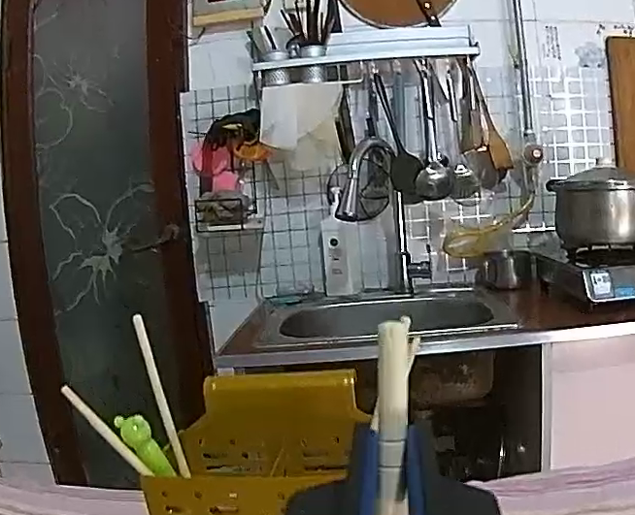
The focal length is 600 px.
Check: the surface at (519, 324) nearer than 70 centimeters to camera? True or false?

false

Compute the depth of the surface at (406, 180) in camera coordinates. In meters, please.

Its depth is about 1.474 meters.

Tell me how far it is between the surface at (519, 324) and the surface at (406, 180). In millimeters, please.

Looks like 512 millimeters.

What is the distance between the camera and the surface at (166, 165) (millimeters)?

Roughly 1682 millimeters.

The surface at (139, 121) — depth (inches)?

It's roughly 66.4 inches from the lens.

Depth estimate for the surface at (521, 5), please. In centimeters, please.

153.3 centimeters, roughly.

